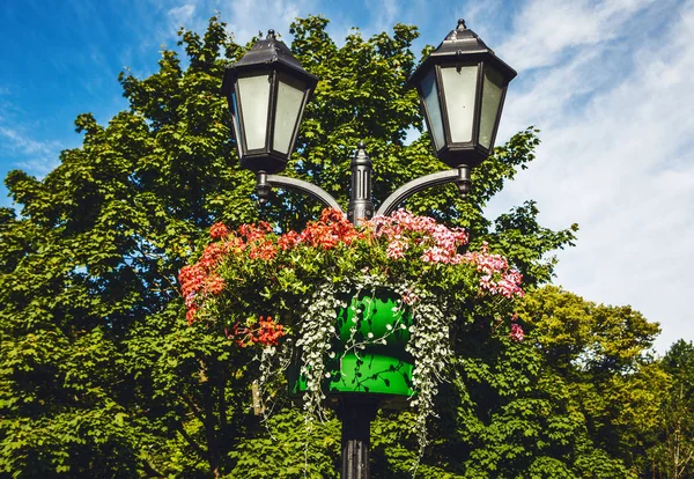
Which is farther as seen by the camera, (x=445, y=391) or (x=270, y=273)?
(x=445, y=391)

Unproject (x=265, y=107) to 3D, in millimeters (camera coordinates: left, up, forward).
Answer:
(456, 740, 3234)

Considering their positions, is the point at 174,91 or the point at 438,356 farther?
the point at 174,91

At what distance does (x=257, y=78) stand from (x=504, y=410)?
532 inches

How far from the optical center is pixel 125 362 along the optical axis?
507 inches

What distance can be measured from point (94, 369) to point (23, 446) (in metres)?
1.93

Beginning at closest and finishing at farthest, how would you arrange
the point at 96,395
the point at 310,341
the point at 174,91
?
1. the point at 310,341
2. the point at 96,395
3. the point at 174,91

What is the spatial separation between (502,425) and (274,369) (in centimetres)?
1243

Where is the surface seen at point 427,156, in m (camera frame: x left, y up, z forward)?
(-1.96, 2.02, 14.13)

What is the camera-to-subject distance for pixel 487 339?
13.8 metres

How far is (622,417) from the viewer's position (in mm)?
29062

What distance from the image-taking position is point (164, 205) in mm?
14328

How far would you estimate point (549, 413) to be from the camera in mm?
16438

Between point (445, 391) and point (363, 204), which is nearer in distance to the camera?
point (363, 204)

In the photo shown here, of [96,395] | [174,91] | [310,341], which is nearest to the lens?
[310,341]

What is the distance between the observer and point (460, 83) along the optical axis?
3119 mm

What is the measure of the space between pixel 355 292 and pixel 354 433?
68 centimetres

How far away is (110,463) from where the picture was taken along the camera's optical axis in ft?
40.9

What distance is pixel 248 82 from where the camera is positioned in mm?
3291

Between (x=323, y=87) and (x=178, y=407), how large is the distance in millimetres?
8790

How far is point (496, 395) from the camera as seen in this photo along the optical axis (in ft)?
50.3

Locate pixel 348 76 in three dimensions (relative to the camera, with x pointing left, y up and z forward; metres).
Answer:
(-0.05, 4.36, 15.52)

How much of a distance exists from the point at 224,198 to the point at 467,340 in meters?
6.65
